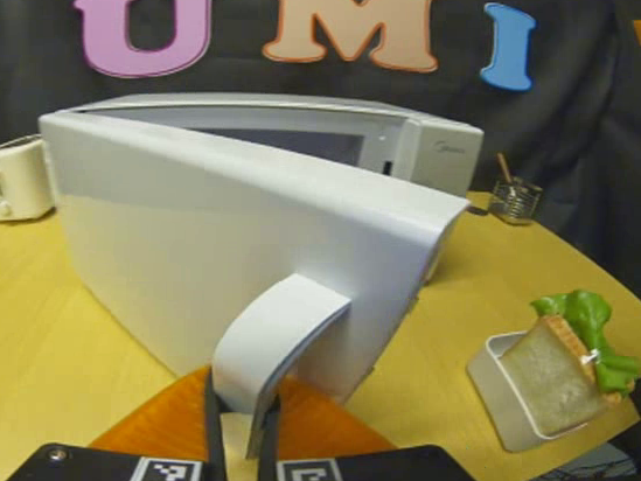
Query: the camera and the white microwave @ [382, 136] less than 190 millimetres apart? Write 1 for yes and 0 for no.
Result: 0
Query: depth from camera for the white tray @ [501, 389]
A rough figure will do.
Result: 248 millimetres
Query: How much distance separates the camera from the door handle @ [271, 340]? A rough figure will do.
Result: 108 millimetres
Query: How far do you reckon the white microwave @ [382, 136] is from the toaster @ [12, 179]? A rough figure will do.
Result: 550 millimetres
